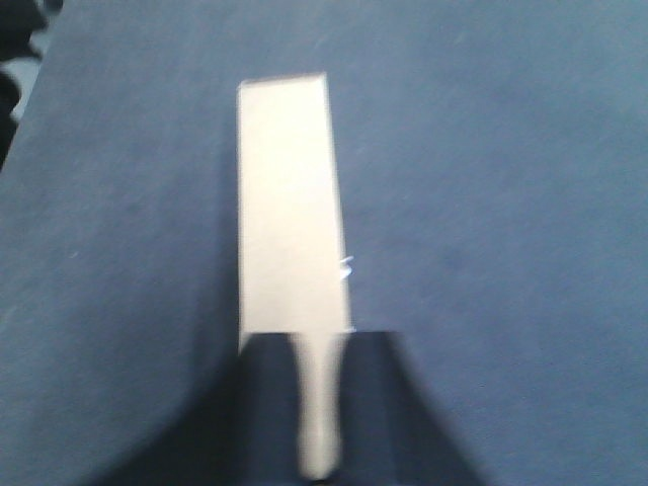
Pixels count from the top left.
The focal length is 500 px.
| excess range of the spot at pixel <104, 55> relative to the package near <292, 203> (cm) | 27.2 |
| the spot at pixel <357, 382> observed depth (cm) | 9.0 |
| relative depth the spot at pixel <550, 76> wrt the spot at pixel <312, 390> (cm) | 31.2 |
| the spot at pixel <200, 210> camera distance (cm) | 44.7 |
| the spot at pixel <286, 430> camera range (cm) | 8.0 |
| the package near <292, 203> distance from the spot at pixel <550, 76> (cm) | 40.8 |
